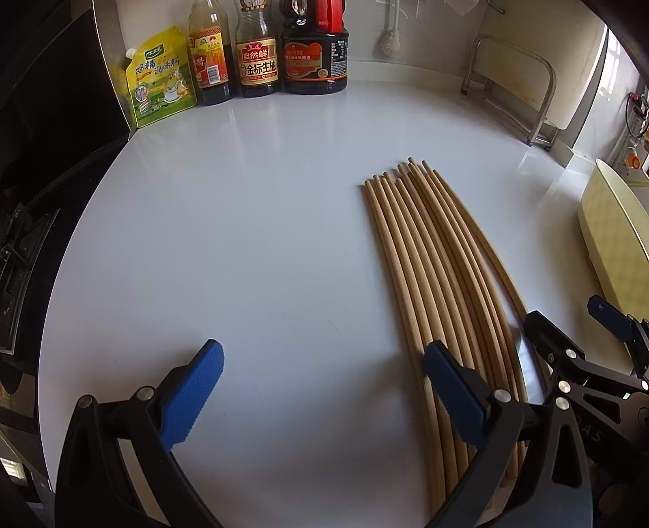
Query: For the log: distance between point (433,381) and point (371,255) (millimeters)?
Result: roughly 84 millimeters
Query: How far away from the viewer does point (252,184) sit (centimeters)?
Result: Point (252,184) sits about 18.9 centimeters away.
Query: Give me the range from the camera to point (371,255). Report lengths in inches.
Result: The depth is 6.0 inches.
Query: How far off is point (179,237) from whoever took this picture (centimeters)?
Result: Looks like 16.2 centimeters.
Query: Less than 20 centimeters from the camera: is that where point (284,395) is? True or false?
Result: true
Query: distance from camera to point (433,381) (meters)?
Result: I'd estimate 0.098 meters.
